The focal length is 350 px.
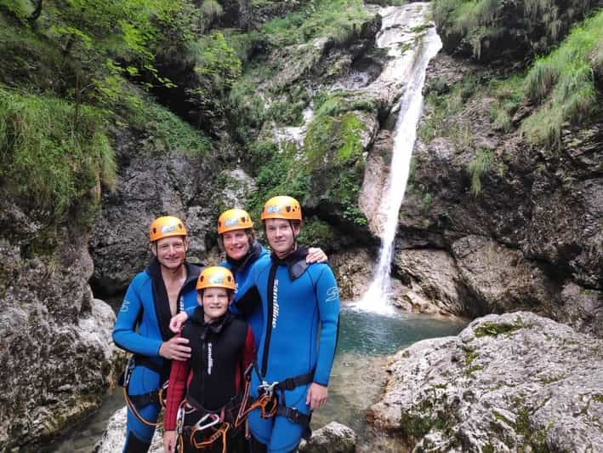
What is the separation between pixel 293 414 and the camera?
2.35 meters

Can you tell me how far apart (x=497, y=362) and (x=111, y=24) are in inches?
327

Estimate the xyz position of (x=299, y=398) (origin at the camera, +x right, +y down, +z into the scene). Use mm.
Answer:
(-11, 1153, 2375)

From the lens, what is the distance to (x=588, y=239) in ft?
23.1

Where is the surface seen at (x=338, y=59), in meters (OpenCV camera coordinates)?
(1.66, -7.57, 16.08)

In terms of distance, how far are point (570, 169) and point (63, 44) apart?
34.9 ft

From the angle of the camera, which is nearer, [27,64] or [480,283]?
[27,64]

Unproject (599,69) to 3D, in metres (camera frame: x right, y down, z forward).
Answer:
(6.19, -3.26, 7.38)

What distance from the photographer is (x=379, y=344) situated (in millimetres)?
7582

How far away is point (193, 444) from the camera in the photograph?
228 cm

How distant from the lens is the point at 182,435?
2.29 m

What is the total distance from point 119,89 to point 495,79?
10980 millimetres

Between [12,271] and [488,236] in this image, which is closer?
[12,271]

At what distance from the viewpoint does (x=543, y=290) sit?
812cm

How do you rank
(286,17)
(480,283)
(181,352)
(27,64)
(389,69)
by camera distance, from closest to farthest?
(181,352), (27,64), (480,283), (389,69), (286,17)

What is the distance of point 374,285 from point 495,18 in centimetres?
921

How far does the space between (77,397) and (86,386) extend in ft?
0.57

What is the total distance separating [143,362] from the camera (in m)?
2.67

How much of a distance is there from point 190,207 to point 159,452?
32.3 feet

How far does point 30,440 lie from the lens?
12.5 feet

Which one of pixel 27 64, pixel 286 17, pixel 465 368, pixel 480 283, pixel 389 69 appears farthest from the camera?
pixel 286 17

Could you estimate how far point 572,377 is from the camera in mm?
2994

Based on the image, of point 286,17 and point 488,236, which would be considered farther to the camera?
point 286,17
